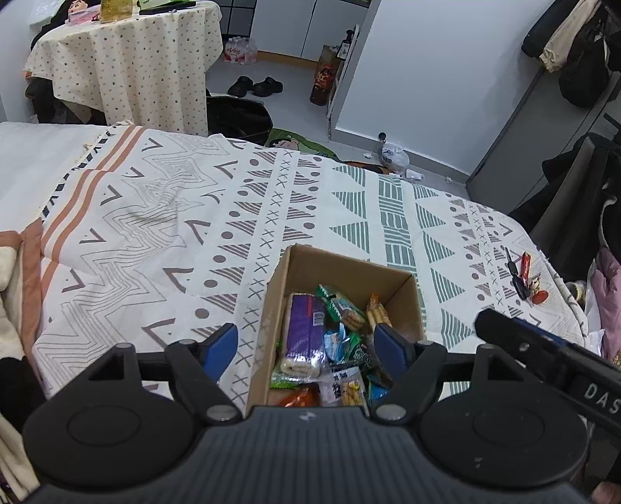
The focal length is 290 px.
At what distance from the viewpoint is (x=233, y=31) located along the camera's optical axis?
232.7 cm

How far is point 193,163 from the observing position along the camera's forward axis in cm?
50.5

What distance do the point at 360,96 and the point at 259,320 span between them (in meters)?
1.383

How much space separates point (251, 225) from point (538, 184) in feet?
4.571

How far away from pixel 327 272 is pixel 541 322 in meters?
0.525

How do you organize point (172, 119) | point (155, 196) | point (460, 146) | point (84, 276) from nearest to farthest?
point (84, 276), point (155, 196), point (172, 119), point (460, 146)

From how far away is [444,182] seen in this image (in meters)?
1.608

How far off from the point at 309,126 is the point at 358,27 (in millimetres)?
690

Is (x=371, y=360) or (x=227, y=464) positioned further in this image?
(x=371, y=360)

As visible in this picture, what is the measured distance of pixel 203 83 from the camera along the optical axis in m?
0.703

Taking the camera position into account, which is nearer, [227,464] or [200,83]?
[227,464]

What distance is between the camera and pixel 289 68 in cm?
212.0

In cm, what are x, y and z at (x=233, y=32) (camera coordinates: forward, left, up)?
(233.2, 78.8, 243.9)

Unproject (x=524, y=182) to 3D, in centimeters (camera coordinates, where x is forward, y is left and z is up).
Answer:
(113.7, -113.1, 39.2)

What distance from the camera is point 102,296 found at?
0.318m

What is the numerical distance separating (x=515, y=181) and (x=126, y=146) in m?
1.680

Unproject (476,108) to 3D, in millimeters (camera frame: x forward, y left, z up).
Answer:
(1244, -947, 834)

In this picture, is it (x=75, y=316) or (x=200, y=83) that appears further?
(x=200, y=83)

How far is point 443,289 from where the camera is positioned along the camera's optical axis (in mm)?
459

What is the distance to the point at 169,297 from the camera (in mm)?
345

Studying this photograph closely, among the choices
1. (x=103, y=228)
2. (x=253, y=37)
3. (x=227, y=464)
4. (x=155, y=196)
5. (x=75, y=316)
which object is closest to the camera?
(x=227, y=464)

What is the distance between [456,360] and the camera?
8.6 cm

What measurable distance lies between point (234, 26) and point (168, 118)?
2661 millimetres
